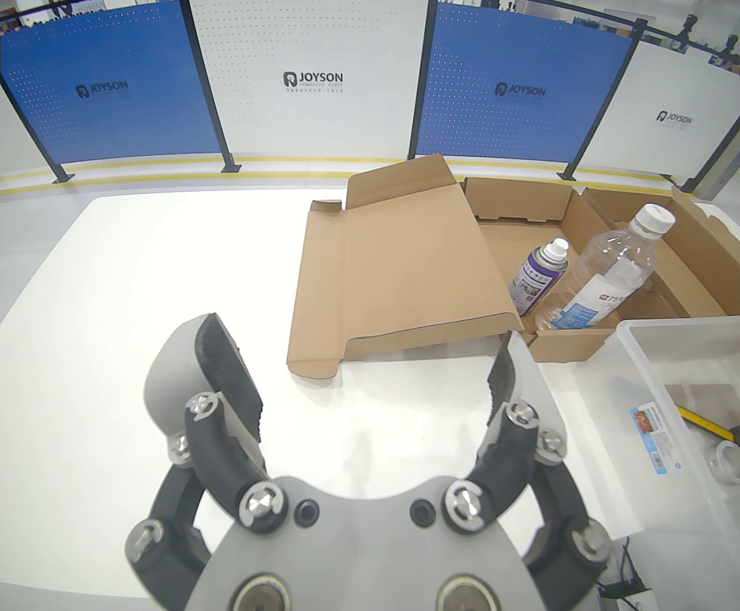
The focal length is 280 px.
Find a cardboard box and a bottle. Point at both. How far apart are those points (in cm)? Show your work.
Cardboard box: pixel (399, 270), depth ~ 38.2 cm
Bottle: pixel (617, 261), depth ~ 27.1 cm
Difference in the image plane ~ 21.1 cm
Depth difference = 38.2 - 27.1 = 11.1 cm
Distance = sqrt(difference in the image plane**2 + depth difference**2) = sqrt(21.1**2 + 11.1**2) = 23.8 cm
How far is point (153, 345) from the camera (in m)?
0.338
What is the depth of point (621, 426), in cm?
26.5
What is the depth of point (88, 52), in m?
1.504
